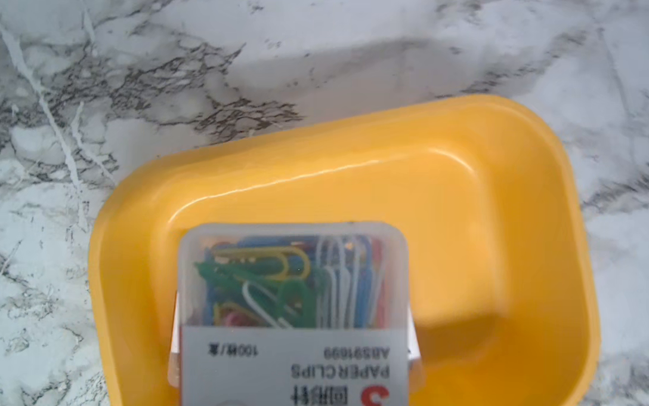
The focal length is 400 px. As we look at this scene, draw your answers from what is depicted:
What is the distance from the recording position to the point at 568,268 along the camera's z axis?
218 mm

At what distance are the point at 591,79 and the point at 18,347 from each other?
39.3 cm

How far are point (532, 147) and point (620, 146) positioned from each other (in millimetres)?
99

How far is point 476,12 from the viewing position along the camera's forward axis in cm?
26.3

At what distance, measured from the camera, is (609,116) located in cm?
27.7

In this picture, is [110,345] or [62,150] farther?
[62,150]

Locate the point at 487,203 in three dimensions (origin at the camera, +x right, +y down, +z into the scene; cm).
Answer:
(10.0, 0.1, 26.2)

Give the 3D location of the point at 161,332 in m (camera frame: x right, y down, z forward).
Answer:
(-0.095, 0.070, 0.223)

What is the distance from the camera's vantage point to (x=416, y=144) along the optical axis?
0.832 feet

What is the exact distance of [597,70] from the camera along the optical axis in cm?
27.5

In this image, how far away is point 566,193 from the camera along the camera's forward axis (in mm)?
210

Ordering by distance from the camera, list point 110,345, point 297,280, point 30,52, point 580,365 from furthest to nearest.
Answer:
1. point 30,52
2. point 580,365
3. point 110,345
4. point 297,280

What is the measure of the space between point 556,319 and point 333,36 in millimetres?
196

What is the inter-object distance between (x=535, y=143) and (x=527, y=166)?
1.7cm

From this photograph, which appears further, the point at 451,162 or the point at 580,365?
the point at 451,162

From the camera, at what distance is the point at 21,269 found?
0.23 m

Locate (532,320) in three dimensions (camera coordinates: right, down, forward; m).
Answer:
(0.118, 0.063, 0.241)

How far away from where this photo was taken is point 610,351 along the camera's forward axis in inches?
11.08

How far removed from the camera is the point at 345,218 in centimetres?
25.1

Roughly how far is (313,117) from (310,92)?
15mm

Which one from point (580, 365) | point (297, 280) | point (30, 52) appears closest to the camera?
point (297, 280)

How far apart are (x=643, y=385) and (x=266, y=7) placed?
0.34 m
